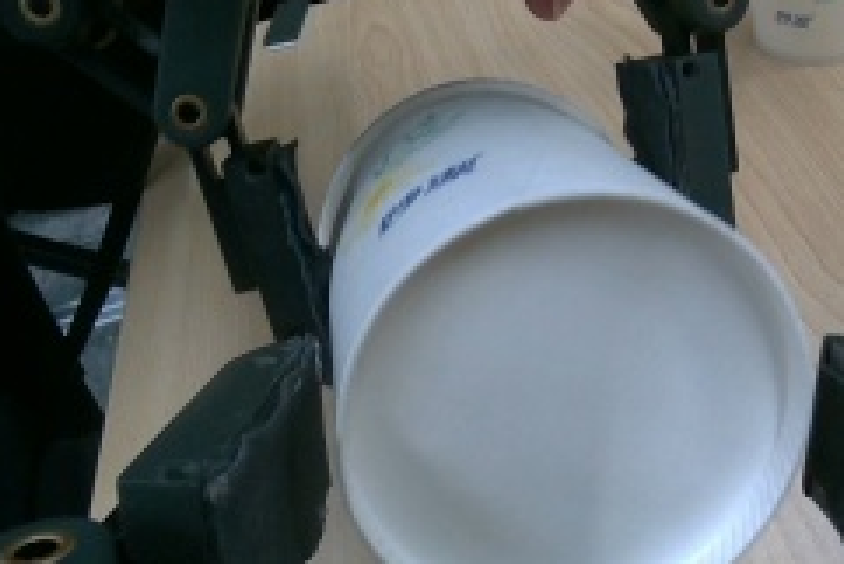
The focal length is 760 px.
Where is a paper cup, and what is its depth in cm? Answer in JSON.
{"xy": [572, 373], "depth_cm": 9.3}
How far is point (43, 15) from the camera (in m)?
0.109
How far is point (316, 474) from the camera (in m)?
0.090
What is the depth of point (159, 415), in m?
0.269
